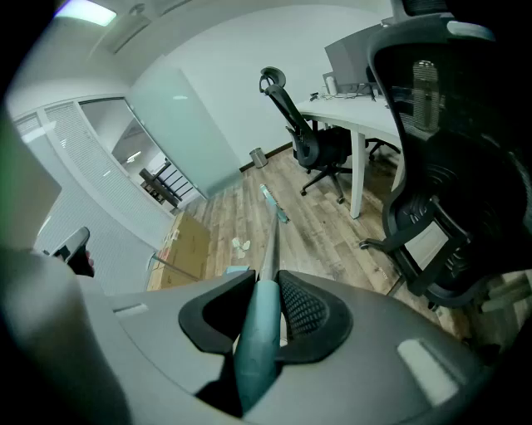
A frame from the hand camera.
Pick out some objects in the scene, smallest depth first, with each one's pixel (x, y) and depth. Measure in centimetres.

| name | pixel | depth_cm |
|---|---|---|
| white desk | [365, 118] | 38.0 |
| black mesh office chair | [325, 151] | 79.5 |
| cardboard box | [185, 247] | 107.1 |
| metal trash can | [257, 155] | 204.7 |

